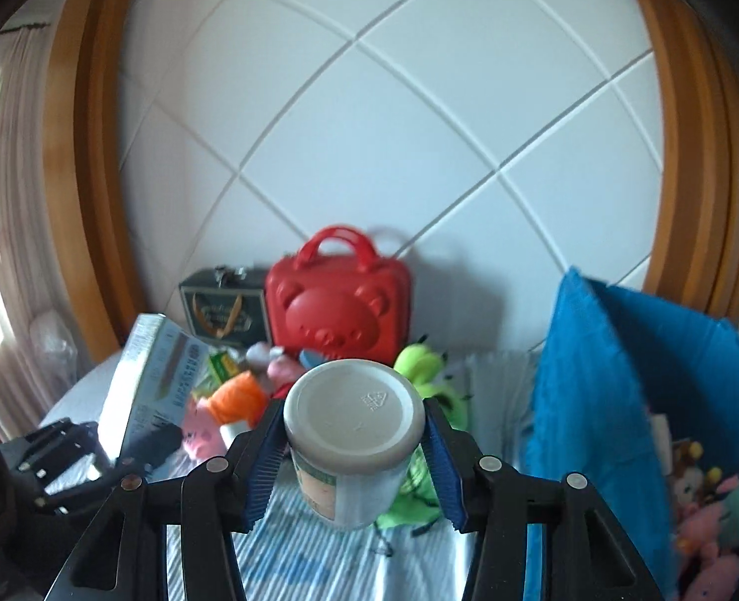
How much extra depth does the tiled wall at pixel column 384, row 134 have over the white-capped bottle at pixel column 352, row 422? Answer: 18.8 inches.
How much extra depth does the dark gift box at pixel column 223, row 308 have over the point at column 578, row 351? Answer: 15.8 inches.
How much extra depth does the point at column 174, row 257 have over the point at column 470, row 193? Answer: 7.0 inches.
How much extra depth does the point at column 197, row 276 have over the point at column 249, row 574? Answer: 18.2 inches.
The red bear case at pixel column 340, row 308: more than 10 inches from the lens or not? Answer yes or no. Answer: Yes.
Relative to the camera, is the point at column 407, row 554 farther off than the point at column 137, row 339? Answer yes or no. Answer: Yes.
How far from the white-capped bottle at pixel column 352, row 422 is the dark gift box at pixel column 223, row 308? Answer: 26.5 inches.
